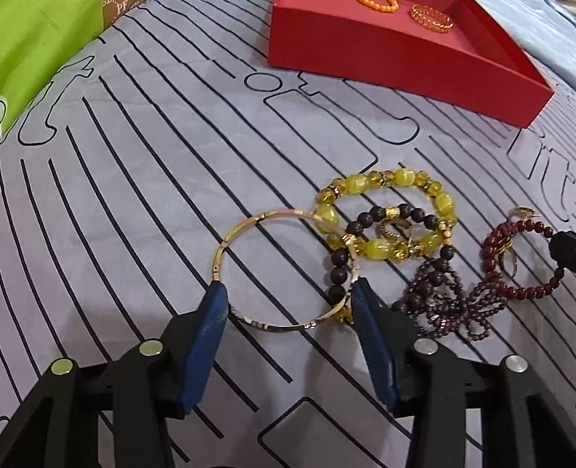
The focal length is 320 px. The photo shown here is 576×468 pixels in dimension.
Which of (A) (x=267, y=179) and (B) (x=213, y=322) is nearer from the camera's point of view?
(B) (x=213, y=322)

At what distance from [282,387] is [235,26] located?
0.863ft

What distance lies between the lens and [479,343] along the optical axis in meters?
0.137

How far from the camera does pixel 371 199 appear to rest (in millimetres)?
165

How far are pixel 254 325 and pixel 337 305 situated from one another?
1.43 inches

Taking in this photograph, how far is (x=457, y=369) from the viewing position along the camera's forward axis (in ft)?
0.213

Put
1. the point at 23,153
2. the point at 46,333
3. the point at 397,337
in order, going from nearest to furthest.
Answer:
the point at 397,337 → the point at 46,333 → the point at 23,153

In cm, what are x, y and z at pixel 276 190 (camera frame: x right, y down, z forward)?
(-0.6, -2.2, 15.9)

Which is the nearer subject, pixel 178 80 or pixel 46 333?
pixel 46 333

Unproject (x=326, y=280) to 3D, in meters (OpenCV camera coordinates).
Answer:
(0.017, 0.021, 0.143)

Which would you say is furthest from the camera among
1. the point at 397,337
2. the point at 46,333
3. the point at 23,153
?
the point at 23,153

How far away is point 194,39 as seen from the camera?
21.0 centimetres

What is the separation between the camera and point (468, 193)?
6.98 inches

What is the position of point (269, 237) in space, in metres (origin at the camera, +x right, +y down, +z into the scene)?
(-0.009, 0.001, 0.149)

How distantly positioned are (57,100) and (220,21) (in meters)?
0.153

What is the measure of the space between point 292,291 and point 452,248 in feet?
0.273

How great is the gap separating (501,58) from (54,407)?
0.404 meters

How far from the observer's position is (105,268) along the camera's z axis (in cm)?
12.9

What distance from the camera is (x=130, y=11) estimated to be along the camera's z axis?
229 mm

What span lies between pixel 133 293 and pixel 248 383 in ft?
0.204

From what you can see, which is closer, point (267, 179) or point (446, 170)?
point (267, 179)

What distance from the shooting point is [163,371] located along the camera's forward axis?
6.9cm

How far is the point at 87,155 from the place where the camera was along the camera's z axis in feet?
0.495
